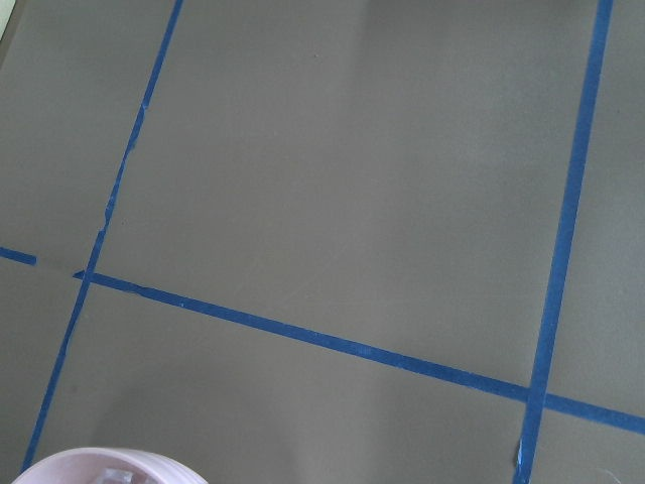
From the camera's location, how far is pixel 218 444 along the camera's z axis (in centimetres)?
37.2

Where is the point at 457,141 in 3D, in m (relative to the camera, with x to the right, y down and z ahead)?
(0.105, -0.078, 0.366)

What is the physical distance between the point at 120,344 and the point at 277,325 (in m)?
0.154

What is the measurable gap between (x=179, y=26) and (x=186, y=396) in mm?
366

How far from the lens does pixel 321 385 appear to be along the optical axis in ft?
1.171

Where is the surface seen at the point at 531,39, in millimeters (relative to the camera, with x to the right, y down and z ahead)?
(163, -157, 365)

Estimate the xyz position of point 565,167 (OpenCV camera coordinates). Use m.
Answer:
(0.175, -0.052, 0.337)

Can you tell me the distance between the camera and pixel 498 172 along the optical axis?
351 mm

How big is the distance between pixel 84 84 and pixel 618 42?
50.8 cm

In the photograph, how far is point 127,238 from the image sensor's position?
0.444m

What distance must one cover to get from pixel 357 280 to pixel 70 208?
31.2 cm

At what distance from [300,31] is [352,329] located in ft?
0.908

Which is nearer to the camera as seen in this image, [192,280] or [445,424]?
[445,424]

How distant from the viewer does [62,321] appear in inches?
17.59

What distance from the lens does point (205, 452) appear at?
0.374m

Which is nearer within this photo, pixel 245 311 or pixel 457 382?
pixel 457 382

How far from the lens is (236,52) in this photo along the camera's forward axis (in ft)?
1.483

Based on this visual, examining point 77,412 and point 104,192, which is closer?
point 77,412

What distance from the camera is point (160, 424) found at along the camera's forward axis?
39.1 centimetres

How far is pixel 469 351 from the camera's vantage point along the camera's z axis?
33.0cm

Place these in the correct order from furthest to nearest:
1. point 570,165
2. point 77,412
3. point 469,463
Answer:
1. point 77,412
2. point 570,165
3. point 469,463

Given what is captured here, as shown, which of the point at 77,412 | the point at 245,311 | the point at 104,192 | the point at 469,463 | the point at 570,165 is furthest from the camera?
the point at 104,192

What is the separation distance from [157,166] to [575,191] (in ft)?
1.190
